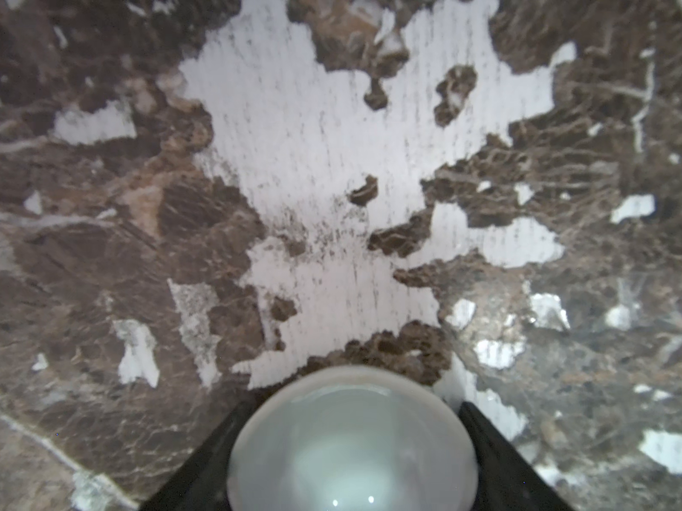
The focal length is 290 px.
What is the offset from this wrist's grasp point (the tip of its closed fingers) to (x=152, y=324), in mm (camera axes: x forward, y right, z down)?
(3, -65, -29)

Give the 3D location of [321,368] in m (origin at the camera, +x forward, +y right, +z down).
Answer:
(0.095, -0.006, 0.035)

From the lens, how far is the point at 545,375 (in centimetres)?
8.9

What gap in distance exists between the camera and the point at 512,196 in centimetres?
7.8

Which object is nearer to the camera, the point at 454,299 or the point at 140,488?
the point at 454,299

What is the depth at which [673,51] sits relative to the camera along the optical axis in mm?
67

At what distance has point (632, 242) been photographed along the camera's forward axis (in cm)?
7.8

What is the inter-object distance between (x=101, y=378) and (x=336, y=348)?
83 millimetres

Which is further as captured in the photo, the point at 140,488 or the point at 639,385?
the point at 140,488

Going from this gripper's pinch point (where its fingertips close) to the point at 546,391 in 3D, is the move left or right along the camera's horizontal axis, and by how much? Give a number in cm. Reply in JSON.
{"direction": "right", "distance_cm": 6.3}

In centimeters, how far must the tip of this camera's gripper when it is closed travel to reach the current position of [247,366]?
3.8

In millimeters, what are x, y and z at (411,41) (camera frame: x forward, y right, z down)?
(72, 18, -51)

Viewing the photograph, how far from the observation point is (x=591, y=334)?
0.085 m

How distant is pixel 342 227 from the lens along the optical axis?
3.32 inches

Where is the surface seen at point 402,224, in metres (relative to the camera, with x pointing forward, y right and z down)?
(0.083, 0.018, -0.008)

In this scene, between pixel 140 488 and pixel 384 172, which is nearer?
pixel 384 172

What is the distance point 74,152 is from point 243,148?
5.0 centimetres

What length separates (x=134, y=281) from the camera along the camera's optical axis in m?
0.094

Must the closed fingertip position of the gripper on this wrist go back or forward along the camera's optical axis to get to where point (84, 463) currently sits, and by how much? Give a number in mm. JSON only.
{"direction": "forward", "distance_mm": 19}

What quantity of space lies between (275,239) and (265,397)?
0.052 m

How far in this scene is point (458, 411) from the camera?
0.093 meters

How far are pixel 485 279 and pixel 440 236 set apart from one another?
0.062ft

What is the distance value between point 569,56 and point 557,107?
0.037 feet

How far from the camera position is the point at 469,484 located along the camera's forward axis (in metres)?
0.076
